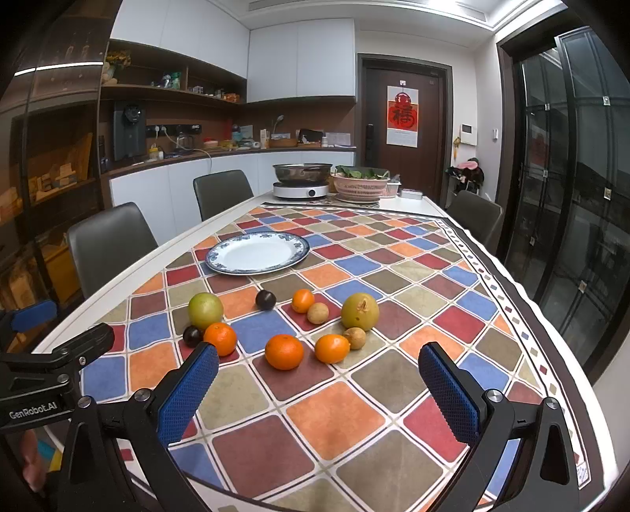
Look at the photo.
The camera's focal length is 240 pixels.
Straight-line distance, pixel (x=467, y=387) to the green apple near (x=206, y=310): 0.273 m.
The distance from the camera to the steel pot near (x=301, y=181) is 0.945 m.
Pixel (x=467, y=387) appears at a camera distance of 0.067 m.
Relative to the camera, the yellow-green pear near (x=359, y=311) sits at a depth of 0.272 m.
